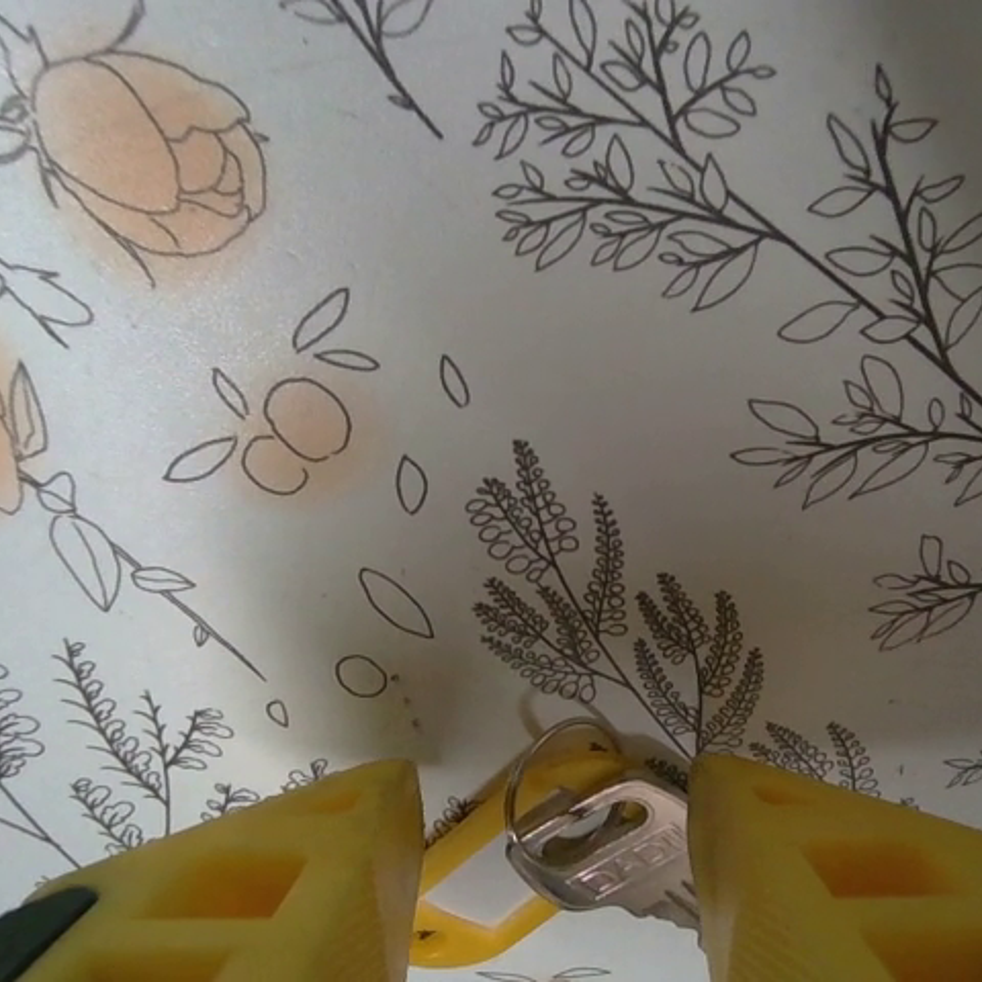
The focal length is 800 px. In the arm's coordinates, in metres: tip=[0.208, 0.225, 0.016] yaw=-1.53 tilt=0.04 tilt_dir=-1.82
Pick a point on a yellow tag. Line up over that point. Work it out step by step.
Yellow tag: at (481, 909)
Spot straight below the gripper: (553, 754)
Error right in the picture: about -0.010 m
Error up in the picture: about -0.031 m
Picture right, in the arm's axes = (cos(yaw), sin(yaw)) = (cos(-1.53), sin(-1.53)) = (0.041, -0.999)
Picture up, in the arm's axes = (-sin(yaw), cos(yaw)) = (0.999, 0.041)
Move = error right * picture right + error up * picture up = -0.010 * (0.041, -0.999) + (-0.031) * (0.999, 0.041) = (-0.031, 0.009) m
New position = tip + move = (0.208, 0.225) + (-0.031, 0.009) = (0.177, 0.234) m
Distance to move = sqrt((-0.031)^2 + 0.009^2) = 0.032 m
Lined up before moving (within 0.02 m)? 0.032 >= 0.02, so no
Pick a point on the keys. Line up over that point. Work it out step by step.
Keys: at (606, 856)
Spot straight below the gripper: (553, 754)
Error right in the picture: about 0.007 m
Error up in the picture: about -0.019 m
Picture right, in the arm's axes = (cos(yaw), sin(yaw)) = (cos(-1.53), sin(-1.53)) = (0.041, -0.999)
Picture up, in the arm's axes = (-sin(yaw), cos(yaw)) = (0.999, 0.041)
Move = error right * picture right + error up * picture up = 0.007 * (0.041, -0.999) + (-0.019) * (0.999, 0.041) = (-0.019, -0.008) m
New position = tip + move = (0.208, 0.225) + (-0.019, -0.008) = (0.189, 0.217) m
Distance to move = sqrt((-0.019)^2 + (-0.008)^2) = 0.021 m
Lined up before moving (within 0.02 m)? 0.021 >= 0.02, so no
